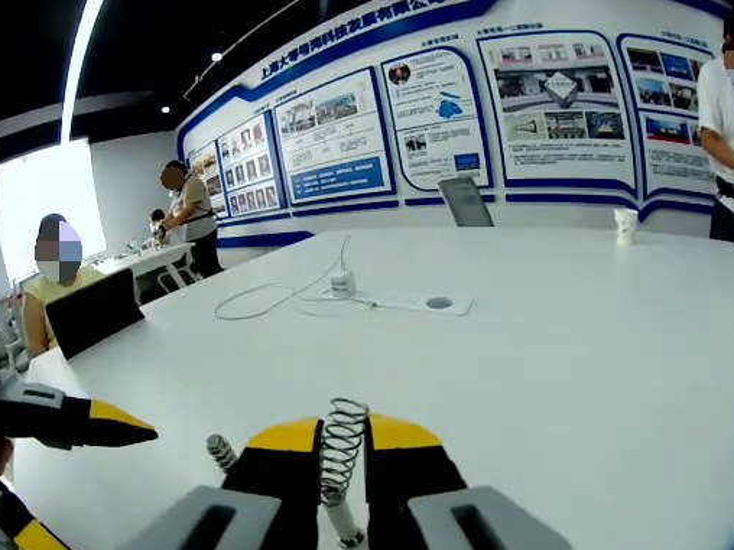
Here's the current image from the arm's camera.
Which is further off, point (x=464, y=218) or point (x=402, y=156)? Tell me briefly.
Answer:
Point (x=402, y=156) is deeper.
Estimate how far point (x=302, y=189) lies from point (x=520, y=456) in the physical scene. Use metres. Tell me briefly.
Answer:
About 2.91m apart.
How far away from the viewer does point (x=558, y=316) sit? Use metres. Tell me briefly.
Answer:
It's about 0.34m away.
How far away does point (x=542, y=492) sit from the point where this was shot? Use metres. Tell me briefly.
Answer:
About 0.13m from the camera.
